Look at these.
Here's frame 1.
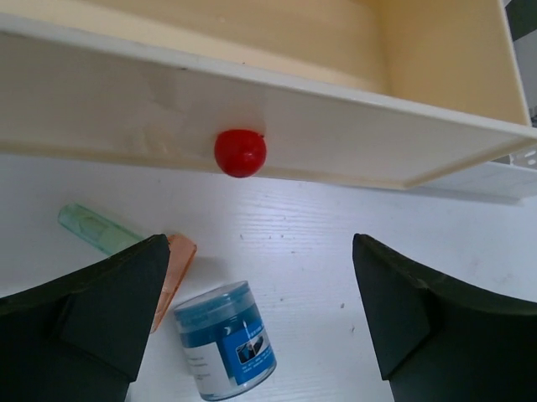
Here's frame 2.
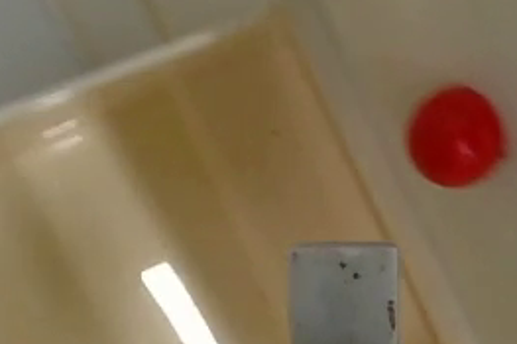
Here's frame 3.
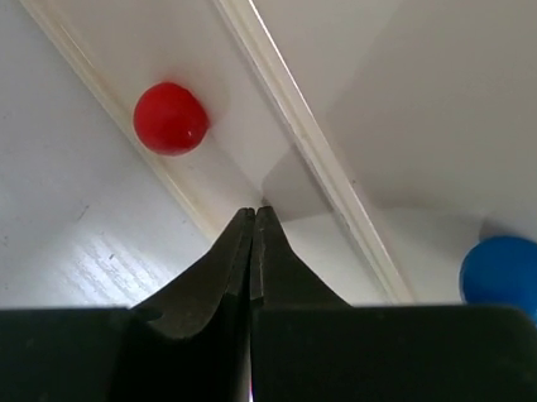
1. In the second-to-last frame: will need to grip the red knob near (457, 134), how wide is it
Probably around 0.018 m.
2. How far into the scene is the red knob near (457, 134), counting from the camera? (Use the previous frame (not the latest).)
It's 0.144 m away.
